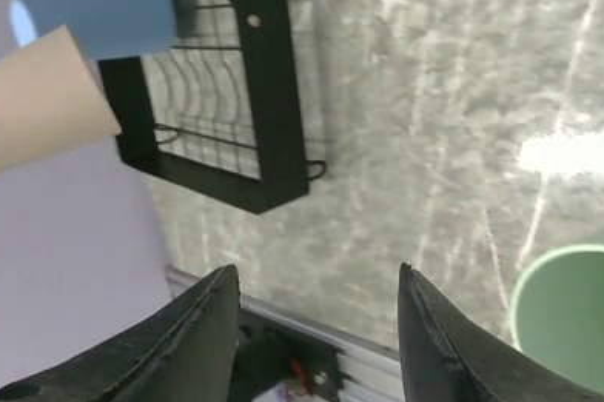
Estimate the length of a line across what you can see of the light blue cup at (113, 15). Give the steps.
True size ≈ 14.6 cm
Endpoints: (14, 34), (173, 4)
Apparent size = sqrt((173 - 14)^2 + (34 - 4)^2) = 162 px
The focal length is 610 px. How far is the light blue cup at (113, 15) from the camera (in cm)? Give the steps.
Distance from the camera = focal length * true size / apparent size = 610 * 14.6 / 162 = 55.0 cm
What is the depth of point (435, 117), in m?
0.41
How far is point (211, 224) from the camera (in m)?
0.74
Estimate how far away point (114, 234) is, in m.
0.85
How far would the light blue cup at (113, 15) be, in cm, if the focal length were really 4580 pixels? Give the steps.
Distance from the camera = focal length * true size / apparent size = 4580 * 14.6 / 162 = 412.8 cm
